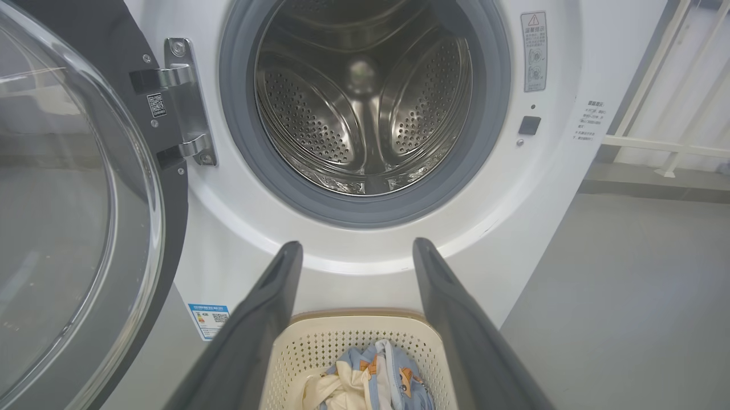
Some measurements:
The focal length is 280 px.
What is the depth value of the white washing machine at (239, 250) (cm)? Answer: 38.9 cm
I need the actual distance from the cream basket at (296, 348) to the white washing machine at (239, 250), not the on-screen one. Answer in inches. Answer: 7.6 in
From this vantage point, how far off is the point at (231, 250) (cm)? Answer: 39.0 cm
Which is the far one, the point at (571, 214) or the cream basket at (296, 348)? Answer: the point at (571, 214)
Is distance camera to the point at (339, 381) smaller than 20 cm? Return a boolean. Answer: false
